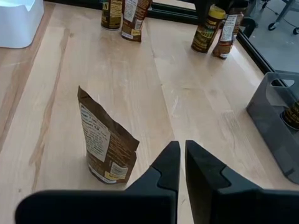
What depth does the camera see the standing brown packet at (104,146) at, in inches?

Roughly 8.2 in from the viewpoint.

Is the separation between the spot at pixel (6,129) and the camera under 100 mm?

No.

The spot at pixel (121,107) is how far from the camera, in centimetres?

Around 34.6 cm.

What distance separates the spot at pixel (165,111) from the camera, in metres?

The spot at pixel (165,111) sits about 0.361 m away.

